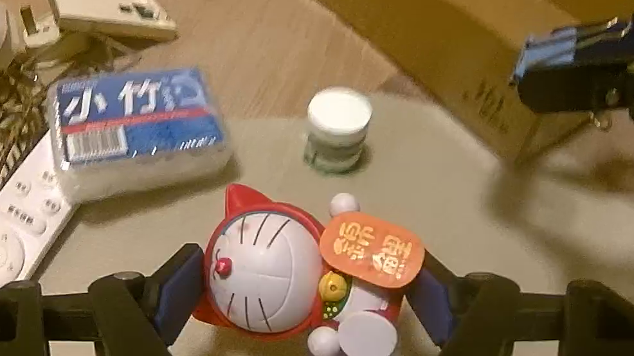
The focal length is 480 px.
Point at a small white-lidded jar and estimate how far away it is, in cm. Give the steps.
Location: (337, 111)
Edges: (335, 173), (341, 87)
Size in pixels = sqrt((341 - 335)^2 + (173 - 87)^2) = 86 px
Real size ≈ 4.3 cm
Distance = focal length * real size / size in pixels = 480 * 4.3 / 86 = 24.0 cm
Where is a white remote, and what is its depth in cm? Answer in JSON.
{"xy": [9, 241], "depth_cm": 18.5}
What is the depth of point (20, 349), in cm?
6.3
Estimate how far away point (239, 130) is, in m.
0.264
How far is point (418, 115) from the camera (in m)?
0.282
